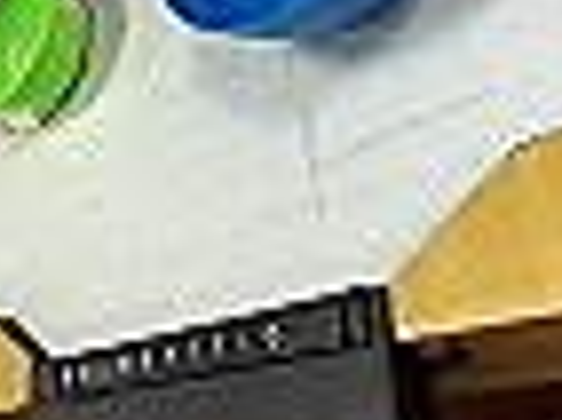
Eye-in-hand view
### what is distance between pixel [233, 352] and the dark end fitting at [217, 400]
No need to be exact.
About 0.02 m apart.

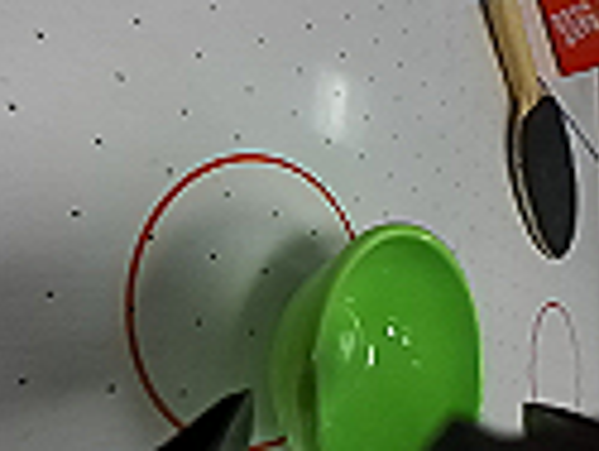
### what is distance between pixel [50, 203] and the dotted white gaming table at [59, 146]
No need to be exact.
About 0.02 m apart.

